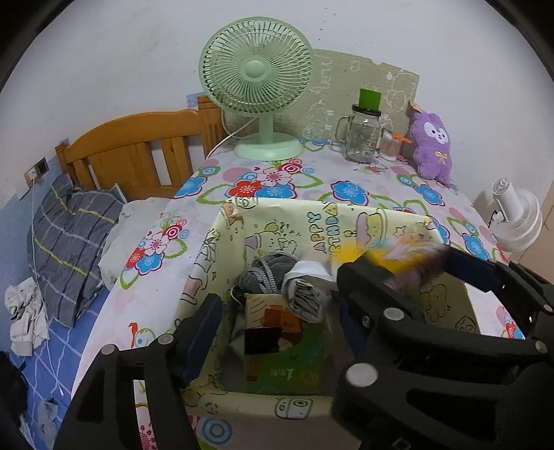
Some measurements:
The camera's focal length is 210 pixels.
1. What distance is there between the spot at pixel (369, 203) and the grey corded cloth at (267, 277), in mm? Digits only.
268
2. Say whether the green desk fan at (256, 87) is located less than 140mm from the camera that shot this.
no
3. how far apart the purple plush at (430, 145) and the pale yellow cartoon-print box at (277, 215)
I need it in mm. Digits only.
534
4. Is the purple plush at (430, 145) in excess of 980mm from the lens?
no
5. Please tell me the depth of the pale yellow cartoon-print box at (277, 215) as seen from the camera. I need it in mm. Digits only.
180
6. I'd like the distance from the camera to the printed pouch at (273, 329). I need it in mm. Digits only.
134
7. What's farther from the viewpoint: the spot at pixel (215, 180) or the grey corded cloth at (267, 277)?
spot at pixel (215, 180)
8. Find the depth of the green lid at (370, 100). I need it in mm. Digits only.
375
